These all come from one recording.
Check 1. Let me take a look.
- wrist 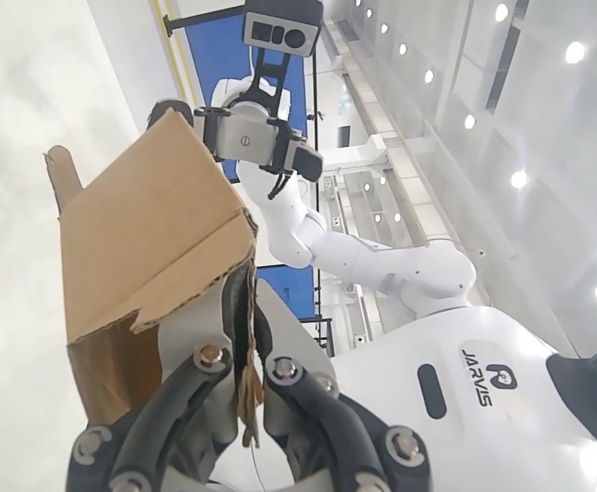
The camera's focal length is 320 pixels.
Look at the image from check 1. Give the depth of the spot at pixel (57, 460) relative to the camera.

29.0 centimeters

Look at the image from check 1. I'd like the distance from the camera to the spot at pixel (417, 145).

628.8 centimeters

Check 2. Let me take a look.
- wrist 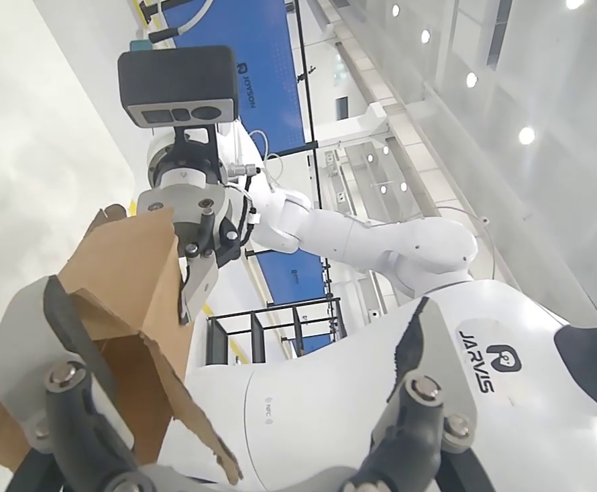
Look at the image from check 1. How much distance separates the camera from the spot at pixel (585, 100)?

368.7 centimeters

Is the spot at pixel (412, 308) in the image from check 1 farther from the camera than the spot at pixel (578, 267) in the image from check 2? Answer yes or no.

no

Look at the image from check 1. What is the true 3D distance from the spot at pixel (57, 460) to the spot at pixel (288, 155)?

41.1 centimeters

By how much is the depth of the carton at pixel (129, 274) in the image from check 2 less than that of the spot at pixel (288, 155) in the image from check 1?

15.3 centimeters

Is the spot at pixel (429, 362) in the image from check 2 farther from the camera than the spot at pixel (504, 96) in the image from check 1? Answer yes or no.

no

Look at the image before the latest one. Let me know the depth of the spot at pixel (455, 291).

56.6 centimeters

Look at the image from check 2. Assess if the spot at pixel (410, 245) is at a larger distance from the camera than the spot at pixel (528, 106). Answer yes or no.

no

